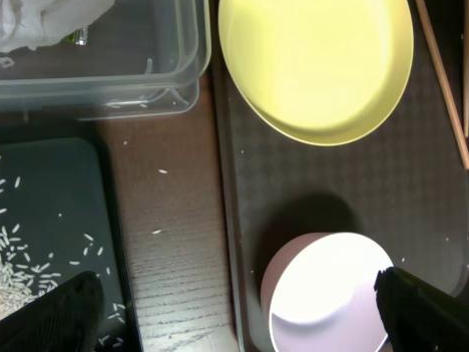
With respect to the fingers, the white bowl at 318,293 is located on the right.
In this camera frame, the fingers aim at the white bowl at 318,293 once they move down.
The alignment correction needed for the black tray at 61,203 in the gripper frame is 4.9 in to the left and 1.9 in down.
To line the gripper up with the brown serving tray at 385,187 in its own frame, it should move 5.8 in to the right and 3.3 in down.
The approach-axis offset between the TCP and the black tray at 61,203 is 4.9 in.
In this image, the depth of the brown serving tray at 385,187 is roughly 12.7 in.
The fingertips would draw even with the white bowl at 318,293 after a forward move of 5.5 in.
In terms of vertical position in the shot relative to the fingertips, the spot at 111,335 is further down.
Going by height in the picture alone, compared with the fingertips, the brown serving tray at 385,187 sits higher.
